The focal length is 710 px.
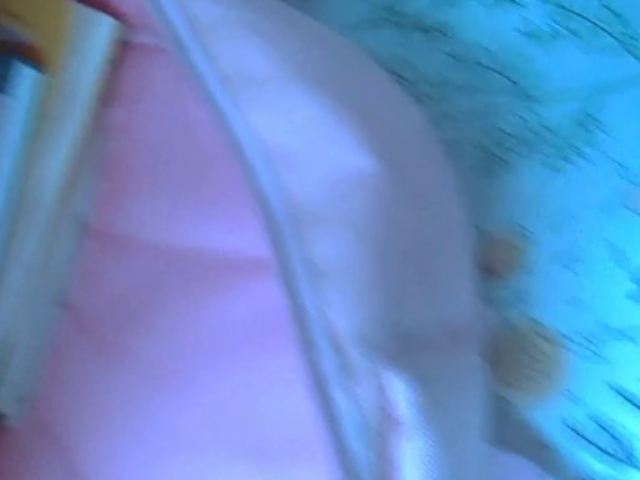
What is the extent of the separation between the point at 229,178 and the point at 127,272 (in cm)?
6.8

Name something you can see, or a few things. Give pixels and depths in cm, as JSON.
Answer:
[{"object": "backpack", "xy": [202, 379], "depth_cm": 25.8}]

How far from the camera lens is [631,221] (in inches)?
8.66

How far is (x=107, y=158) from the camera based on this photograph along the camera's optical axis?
0.32m

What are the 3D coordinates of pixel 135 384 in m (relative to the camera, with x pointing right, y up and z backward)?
(-0.074, -0.058, -0.280)

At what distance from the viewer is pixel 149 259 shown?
294 millimetres

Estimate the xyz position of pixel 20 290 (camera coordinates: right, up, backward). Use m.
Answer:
(-0.136, -0.024, -0.324)

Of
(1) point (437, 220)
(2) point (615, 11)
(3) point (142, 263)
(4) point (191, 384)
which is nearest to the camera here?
(1) point (437, 220)

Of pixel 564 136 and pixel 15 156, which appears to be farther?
pixel 15 156

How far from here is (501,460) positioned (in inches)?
9.02

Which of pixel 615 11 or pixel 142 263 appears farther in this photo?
pixel 142 263

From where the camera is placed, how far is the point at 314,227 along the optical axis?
0.636ft

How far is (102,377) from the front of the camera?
0.973 feet

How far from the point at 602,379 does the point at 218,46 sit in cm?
15.9

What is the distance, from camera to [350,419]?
170 millimetres

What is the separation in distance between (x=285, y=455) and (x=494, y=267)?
9.6cm

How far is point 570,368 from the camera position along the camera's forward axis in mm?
224

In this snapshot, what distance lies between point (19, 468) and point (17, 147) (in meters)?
0.14
